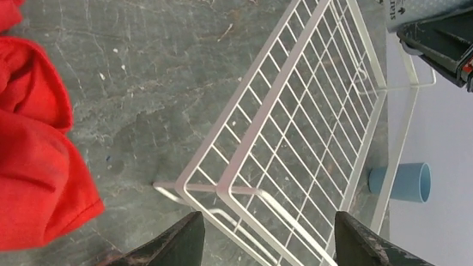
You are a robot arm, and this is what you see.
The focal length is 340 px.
Camera view: the red cloth near (45, 194) left or right of the gripper? Reply in plain English.
=> Going by the photo, left.
Along the approach axis only, how far from the fingertips to the red cloth near (45, 194)? Reply in plain English.
=> Still 0.039 m.
